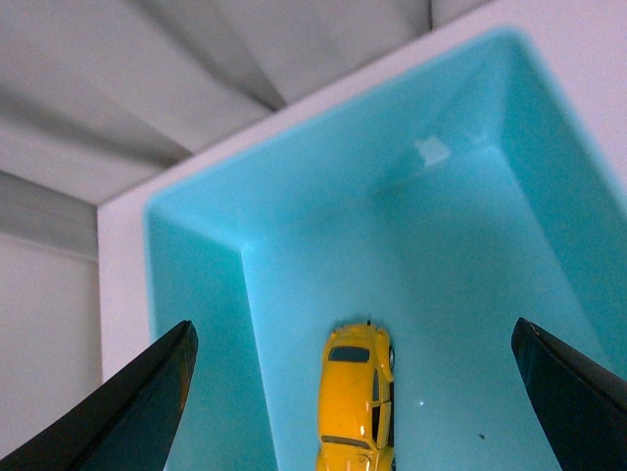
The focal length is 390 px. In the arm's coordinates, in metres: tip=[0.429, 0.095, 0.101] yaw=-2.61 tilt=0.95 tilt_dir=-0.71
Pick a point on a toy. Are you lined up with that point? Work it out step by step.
Toy: at (355, 396)
Where the gripper would land if it went straight down: (432, 362)
Error right in the picture ≈ -0.042 m
Error up in the picture ≈ -0.022 m
Picture right, in the arm's axes = (cos(yaw), sin(yaw)) = (cos(-2.61), sin(-2.61)) = (-0.862, -0.507)
Picture up, in the arm's axes = (-sin(yaw), cos(yaw)) = (0.507, -0.862)
Move = error right × picture right + error up × picture up = -0.042 × (-0.862, -0.507) + (-0.022) × (0.507, -0.862) = (0.025, 0.040) m
New position = tip + move = (0.429, 0.095) + (0.025, 0.040) = (0.454, 0.135) m
Length of the move = √(0.025² + 0.040²) = 0.047 m
Lined up (within 0.02 m)? 0.047 ≥ 0.02, so no
